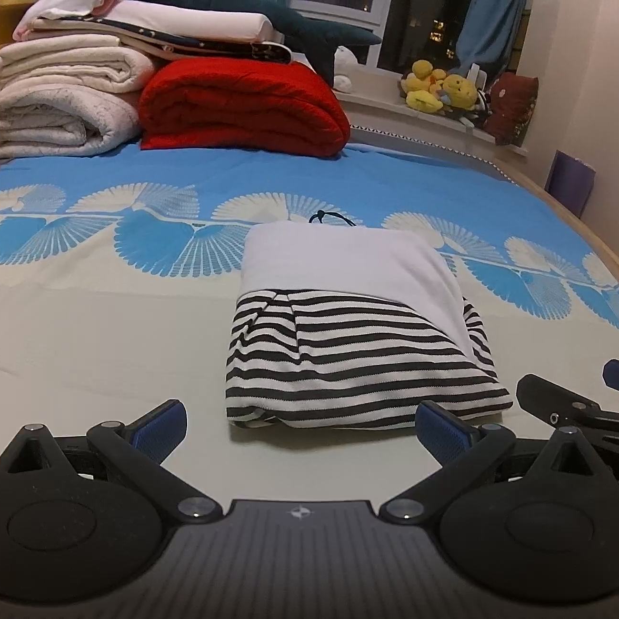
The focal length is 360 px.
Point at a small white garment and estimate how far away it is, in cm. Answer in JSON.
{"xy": [394, 265], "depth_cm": 39.8}
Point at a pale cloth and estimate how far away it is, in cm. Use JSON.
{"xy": [34, 119], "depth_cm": 67.7}
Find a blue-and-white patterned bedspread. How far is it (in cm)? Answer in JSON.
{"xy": [87, 282], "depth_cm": 40.3}
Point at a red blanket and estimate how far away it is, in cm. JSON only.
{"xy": [198, 102], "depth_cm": 74.6}
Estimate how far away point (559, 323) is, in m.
0.500
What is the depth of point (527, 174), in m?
1.320
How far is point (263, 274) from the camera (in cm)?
35.5
